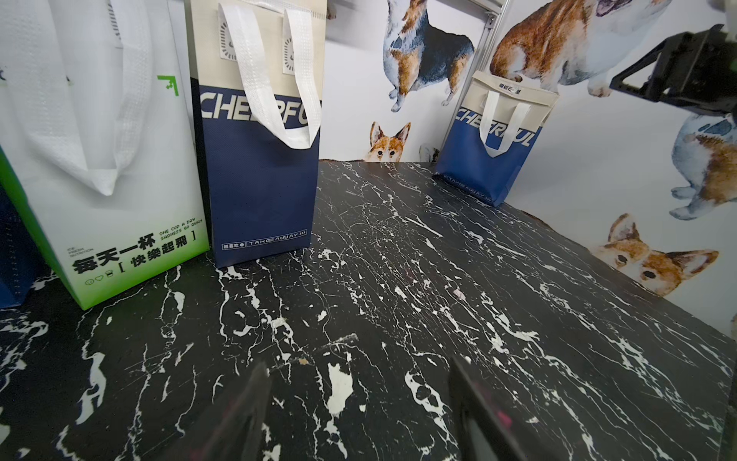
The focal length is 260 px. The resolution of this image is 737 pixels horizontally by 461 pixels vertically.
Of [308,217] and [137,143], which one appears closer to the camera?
[137,143]

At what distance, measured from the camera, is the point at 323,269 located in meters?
0.347

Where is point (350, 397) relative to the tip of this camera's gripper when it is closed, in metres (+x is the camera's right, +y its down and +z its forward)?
(-0.009, 0.092, 0.132)

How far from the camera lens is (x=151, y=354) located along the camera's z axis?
218 millimetres

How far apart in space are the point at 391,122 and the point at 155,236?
2.059 feet

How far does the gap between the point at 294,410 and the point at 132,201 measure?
0.219 m

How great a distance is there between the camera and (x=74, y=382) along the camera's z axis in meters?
0.192

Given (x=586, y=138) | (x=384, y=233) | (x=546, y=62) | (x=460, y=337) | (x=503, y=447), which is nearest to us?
(x=503, y=447)

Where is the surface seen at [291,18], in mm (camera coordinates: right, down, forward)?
(-61, -173, 230)

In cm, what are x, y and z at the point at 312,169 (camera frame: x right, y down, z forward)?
(-5.6, -6.1, 30.2)

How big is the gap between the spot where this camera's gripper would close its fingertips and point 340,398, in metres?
0.160

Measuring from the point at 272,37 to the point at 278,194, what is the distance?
13.9 cm

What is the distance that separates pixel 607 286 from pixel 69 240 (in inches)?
29.42

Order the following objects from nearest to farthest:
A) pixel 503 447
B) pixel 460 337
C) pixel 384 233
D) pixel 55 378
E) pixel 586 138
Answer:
pixel 503 447, pixel 55 378, pixel 460 337, pixel 384 233, pixel 586 138

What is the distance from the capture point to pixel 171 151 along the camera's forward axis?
240 millimetres

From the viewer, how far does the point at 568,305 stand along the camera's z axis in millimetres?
406

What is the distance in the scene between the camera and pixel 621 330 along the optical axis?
385mm

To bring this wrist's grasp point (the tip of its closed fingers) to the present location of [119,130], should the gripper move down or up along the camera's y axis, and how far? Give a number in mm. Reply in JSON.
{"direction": "up", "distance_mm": 118}

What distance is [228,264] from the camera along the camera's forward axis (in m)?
0.300

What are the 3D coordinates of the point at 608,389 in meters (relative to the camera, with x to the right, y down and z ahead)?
(0.286, 0.178, 0.296)

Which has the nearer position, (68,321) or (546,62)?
(68,321)

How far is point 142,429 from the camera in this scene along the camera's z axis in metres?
0.180

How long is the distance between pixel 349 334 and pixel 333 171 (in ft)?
1.353

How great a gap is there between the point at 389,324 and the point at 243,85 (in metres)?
0.272

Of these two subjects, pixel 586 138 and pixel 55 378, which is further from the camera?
pixel 586 138

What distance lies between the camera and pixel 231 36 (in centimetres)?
20.4

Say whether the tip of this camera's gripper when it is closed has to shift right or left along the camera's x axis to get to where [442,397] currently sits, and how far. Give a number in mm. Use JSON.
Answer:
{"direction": "right", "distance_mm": 79}
